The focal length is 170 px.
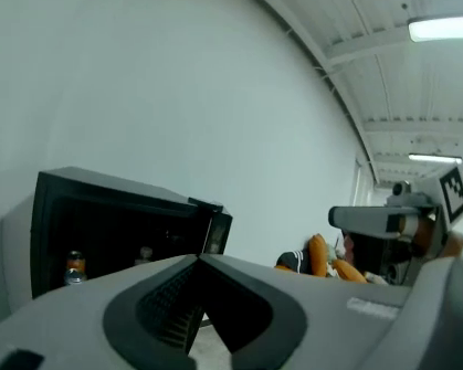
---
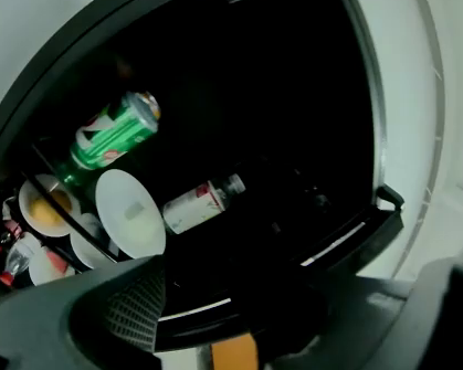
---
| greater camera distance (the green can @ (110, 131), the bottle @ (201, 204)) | bottle |
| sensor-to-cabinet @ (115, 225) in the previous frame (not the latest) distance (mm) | 497 |
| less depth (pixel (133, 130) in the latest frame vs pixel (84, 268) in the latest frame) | pixel (133, 130) in the latest frame |
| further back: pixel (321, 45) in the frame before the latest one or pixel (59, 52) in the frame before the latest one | pixel (321, 45) in the frame before the latest one |
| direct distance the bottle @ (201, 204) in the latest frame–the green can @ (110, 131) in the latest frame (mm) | 207 |
